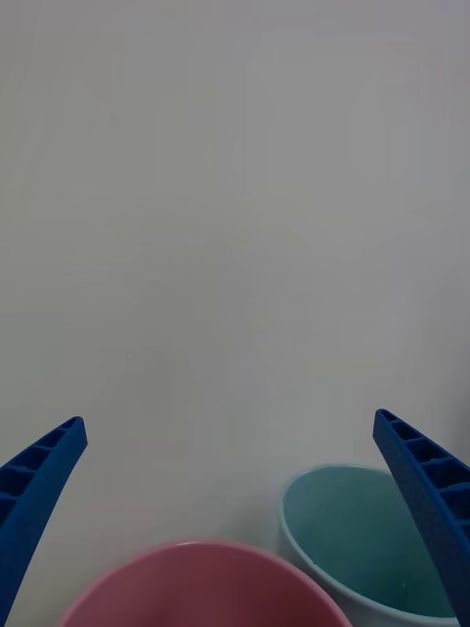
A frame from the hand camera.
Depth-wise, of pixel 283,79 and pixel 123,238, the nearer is pixel 123,238.
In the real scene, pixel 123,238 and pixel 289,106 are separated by 21cm, point to point.
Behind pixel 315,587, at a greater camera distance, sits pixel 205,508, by 14cm.
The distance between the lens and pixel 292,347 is 41cm.
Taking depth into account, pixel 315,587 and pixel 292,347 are 22cm apart.
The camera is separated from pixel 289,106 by 36cm.
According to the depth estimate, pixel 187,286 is 33cm from the camera.
